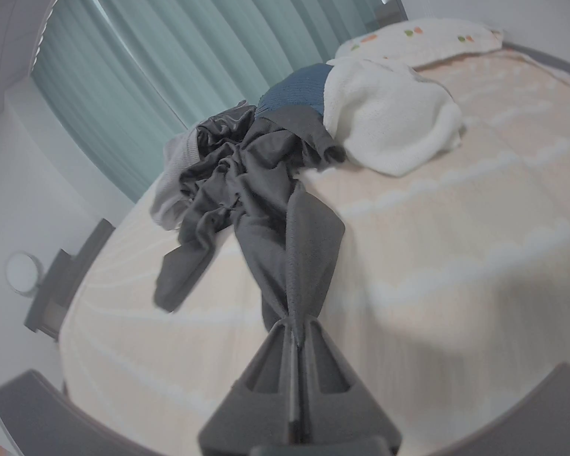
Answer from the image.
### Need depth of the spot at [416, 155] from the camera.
13.9 centimeters.

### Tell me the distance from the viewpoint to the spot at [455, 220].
10.0 centimeters.

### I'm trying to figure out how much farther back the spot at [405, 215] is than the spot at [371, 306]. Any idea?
2.3 centimeters.

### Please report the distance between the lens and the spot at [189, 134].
31.0 centimeters.

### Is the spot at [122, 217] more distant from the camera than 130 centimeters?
Yes.

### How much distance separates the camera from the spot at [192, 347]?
15.1 centimeters.

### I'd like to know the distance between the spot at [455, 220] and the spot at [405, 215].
3.5 centimeters.

